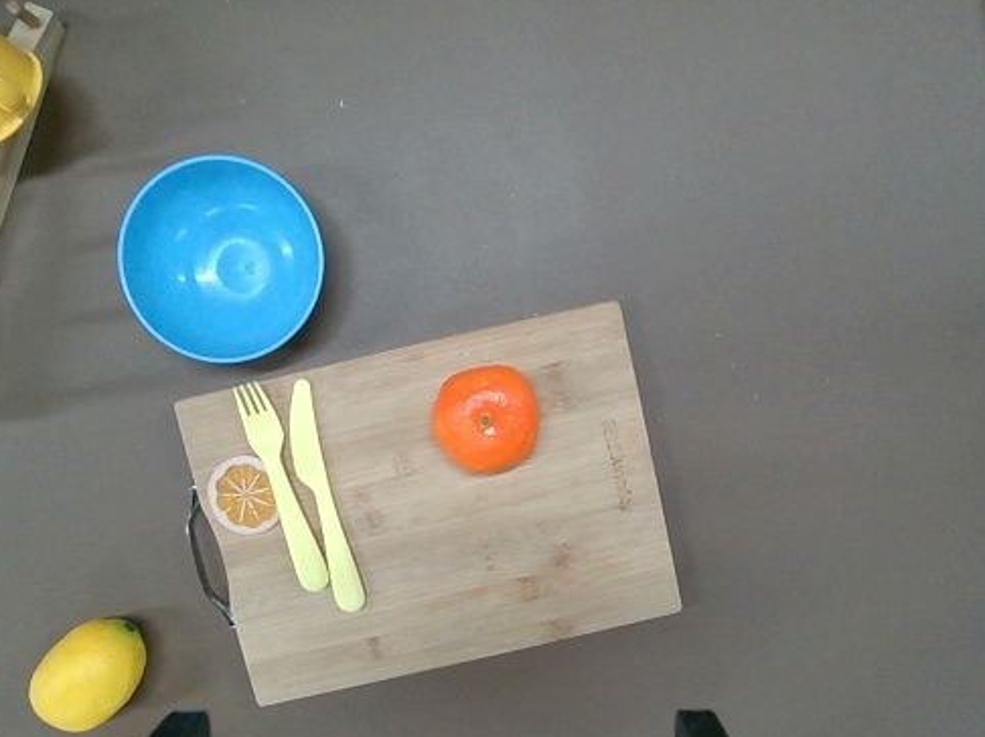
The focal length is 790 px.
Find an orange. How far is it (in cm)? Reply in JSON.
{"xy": [485, 407], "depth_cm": 52.0}
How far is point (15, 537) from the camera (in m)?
0.584
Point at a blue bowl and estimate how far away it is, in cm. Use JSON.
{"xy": [219, 241], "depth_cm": 55.2}
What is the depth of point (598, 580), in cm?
58.6
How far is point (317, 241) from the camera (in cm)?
52.3
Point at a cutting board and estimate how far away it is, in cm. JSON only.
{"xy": [540, 553], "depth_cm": 58.3}
